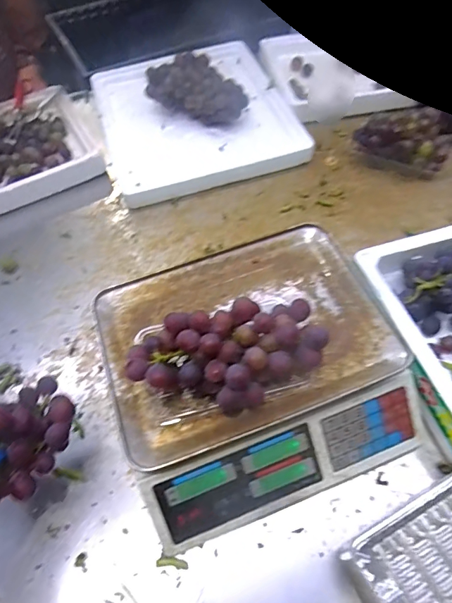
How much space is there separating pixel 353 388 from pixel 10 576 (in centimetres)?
43.8

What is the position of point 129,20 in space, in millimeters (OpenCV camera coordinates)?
(-332, -969, 1425)

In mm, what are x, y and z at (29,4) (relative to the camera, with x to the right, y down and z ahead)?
(-567, -859, 1194)

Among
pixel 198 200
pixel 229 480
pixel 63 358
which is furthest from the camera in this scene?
pixel 198 200

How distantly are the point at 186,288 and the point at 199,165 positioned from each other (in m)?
0.389

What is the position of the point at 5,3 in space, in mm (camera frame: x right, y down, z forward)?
(-617, -832, 1154)

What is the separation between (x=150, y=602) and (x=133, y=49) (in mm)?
1586

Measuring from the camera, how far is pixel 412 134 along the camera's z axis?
76.6 cm

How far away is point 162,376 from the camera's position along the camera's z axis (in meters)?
0.394

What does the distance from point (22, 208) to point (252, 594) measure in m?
0.774

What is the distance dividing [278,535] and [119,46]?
5.106 feet

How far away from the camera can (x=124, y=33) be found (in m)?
1.428

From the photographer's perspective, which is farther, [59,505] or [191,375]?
[59,505]

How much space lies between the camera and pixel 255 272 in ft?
1.830

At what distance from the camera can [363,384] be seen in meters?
0.448

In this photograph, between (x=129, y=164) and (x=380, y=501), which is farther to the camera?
(x=129, y=164)

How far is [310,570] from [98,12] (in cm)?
164.7

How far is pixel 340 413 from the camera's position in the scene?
1.532ft

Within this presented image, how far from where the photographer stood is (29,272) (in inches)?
29.04

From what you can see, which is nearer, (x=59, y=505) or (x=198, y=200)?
(x=59, y=505)

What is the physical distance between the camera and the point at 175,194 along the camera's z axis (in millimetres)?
808

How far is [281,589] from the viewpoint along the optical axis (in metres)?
0.445

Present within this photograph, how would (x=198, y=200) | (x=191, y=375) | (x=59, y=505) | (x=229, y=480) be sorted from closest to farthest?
(x=191, y=375)
(x=229, y=480)
(x=59, y=505)
(x=198, y=200)
